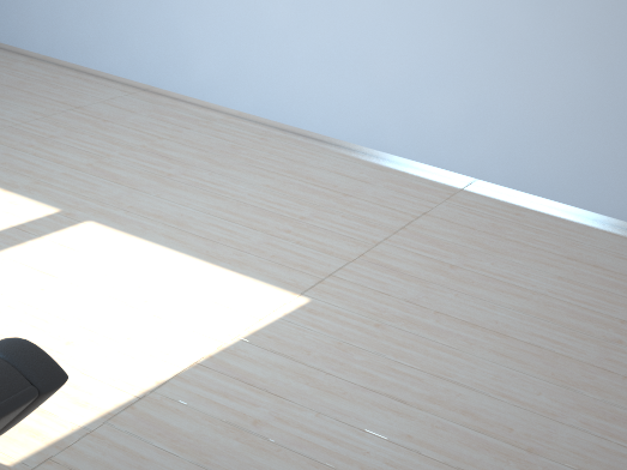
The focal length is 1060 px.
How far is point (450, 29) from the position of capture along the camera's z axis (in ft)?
19.4

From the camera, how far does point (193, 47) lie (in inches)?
270

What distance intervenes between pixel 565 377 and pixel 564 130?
198cm

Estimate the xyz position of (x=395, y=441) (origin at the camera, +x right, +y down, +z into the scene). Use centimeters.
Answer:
(28, 70, 364)

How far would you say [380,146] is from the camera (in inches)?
250

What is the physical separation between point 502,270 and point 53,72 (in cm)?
372

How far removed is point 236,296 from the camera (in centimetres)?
451

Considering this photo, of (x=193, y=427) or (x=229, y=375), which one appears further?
(x=229, y=375)

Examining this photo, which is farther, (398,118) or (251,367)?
(398,118)

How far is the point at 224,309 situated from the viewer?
4397 millimetres

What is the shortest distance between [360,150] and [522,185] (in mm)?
1044

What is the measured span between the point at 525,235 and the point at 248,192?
1468 mm

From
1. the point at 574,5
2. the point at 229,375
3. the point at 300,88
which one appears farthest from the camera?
the point at 300,88

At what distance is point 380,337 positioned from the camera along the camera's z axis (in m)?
4.31

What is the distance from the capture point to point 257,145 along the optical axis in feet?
20.8

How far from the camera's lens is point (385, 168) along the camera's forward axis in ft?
20.4

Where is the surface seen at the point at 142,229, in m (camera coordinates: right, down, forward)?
(-0.80, -0.03, 5.05)

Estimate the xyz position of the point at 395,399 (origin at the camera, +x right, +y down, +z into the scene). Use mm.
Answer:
(298, 597, 3886)

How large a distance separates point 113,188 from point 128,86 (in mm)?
1876

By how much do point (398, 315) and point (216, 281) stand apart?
2.62 feet

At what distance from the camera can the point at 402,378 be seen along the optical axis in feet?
13.2

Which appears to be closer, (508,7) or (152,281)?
(152,281)

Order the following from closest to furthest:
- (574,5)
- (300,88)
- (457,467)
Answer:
1. (457,467)
2. (574,5)
3. (300,88)
